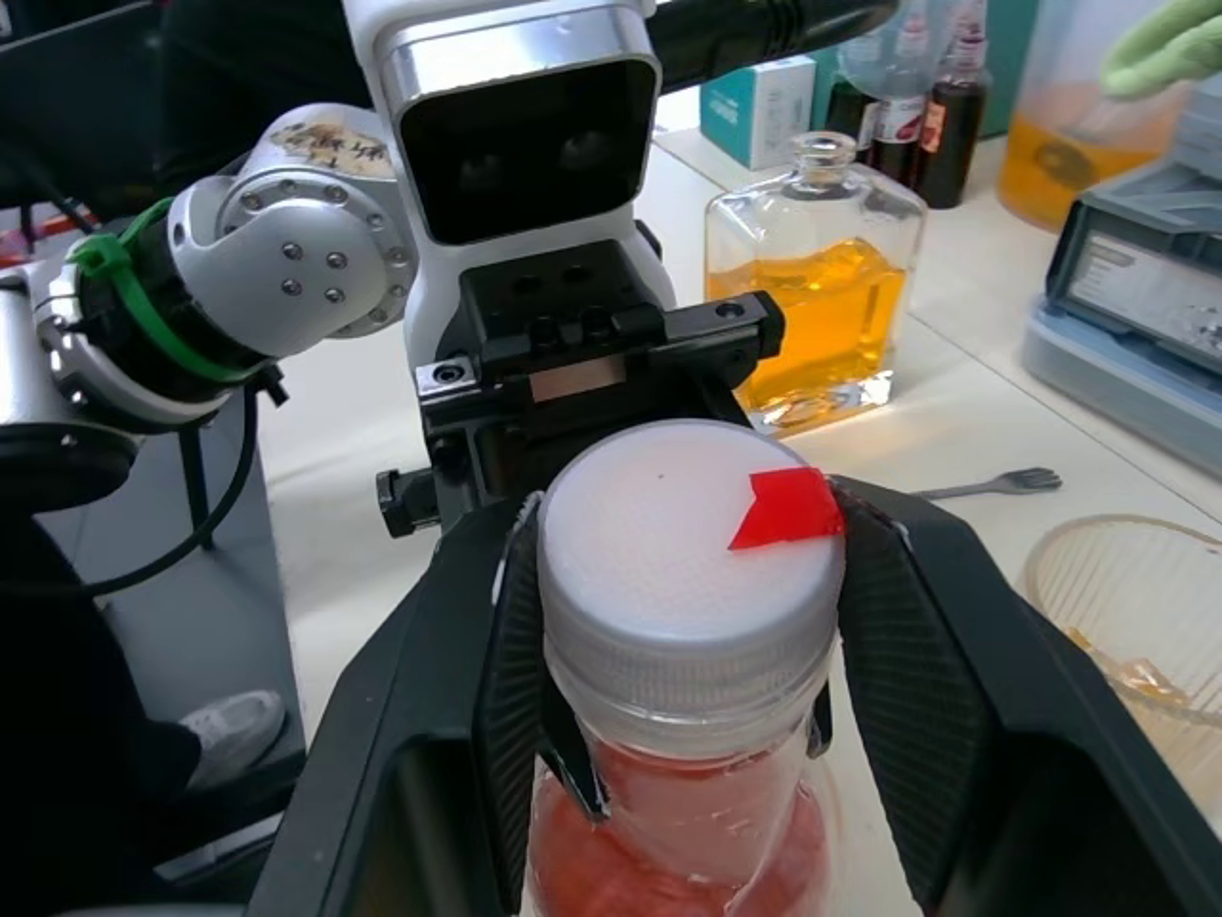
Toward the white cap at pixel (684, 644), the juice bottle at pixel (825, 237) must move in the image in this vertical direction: down.
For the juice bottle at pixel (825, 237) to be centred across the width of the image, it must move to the left.
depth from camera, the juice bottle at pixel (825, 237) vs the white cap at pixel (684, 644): farther
